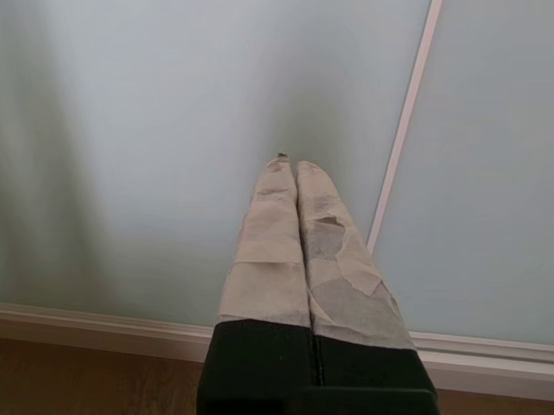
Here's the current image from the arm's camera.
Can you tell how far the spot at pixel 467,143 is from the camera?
~60.3 centimeters
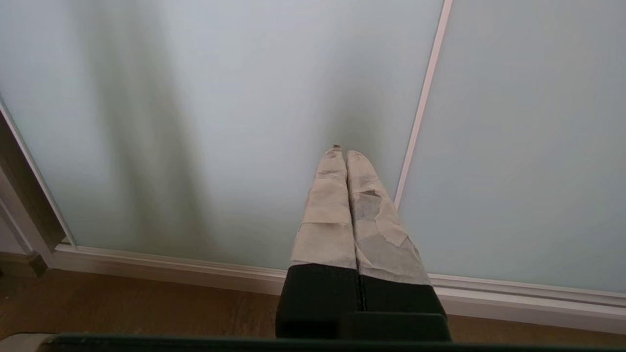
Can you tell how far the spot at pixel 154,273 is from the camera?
~87.8 centimeters
